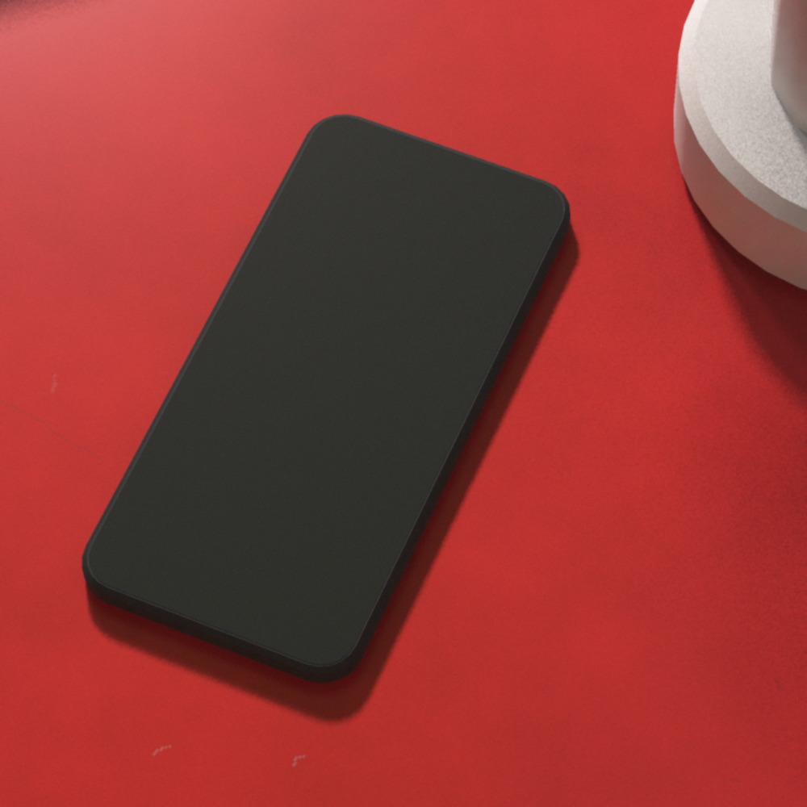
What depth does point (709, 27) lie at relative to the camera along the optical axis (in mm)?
909

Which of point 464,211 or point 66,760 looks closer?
point 66,760

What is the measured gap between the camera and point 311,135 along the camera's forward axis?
3.041 feet

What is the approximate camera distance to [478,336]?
89.3 centimetres

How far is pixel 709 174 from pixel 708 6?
4.9 cm

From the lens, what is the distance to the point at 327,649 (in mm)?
848

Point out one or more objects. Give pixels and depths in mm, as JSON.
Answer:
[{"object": "phone", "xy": [328, 398], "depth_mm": 885}]

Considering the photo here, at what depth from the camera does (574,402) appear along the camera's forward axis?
0.892 metres

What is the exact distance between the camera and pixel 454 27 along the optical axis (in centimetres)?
95.4

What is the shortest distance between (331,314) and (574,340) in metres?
0.066

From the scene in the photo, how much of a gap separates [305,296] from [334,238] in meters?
0.020

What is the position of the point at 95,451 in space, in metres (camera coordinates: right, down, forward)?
(-0.082, 0.013, 0.888)

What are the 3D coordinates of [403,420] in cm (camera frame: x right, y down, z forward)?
(0.0, 0.4, 88.1)

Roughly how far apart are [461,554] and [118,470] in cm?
9.4

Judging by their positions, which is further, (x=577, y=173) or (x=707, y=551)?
(x=577, y=173)

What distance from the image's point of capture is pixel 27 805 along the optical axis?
32.97 inches

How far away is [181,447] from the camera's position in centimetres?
87.8
